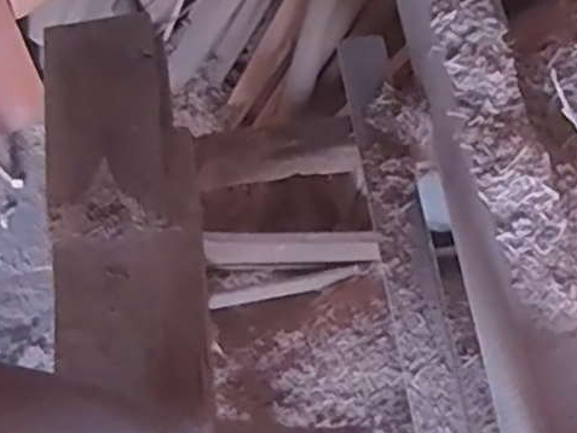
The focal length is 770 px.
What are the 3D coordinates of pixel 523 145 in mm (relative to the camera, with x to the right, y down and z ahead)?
(218, -64, 729)

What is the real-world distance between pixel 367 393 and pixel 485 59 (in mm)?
543

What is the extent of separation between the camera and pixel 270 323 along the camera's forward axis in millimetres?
1311

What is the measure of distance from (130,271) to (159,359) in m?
0.101

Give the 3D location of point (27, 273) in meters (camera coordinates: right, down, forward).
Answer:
(-0.488, 0.108, 1.410)

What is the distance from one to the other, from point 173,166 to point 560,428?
42.5 cm

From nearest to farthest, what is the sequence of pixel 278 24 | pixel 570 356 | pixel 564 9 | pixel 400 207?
pixel 570 356, pixel 400 207, pixel 564 9, pixel 278 24

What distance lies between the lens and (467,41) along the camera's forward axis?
0.792m

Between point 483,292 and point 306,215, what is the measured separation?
650mm

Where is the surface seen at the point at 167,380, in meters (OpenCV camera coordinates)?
(-0.100, 0.136, 0.621)

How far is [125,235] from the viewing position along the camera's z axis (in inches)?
28.63

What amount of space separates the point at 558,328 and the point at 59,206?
1.526 feet

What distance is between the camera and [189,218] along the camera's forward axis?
739mm

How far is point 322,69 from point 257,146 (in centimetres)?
50.5

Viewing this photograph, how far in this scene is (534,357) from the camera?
655 mm

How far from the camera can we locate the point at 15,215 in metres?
1.471

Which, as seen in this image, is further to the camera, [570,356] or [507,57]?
[507,57]

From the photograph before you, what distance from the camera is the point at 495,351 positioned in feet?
2.323

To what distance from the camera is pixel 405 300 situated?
790mm

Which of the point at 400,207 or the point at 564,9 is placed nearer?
the point at 400,207

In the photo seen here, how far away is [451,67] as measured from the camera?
2.590 ft

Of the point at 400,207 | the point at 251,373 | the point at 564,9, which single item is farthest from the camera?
the point at 251,373

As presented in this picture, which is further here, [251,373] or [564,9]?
[251,373]
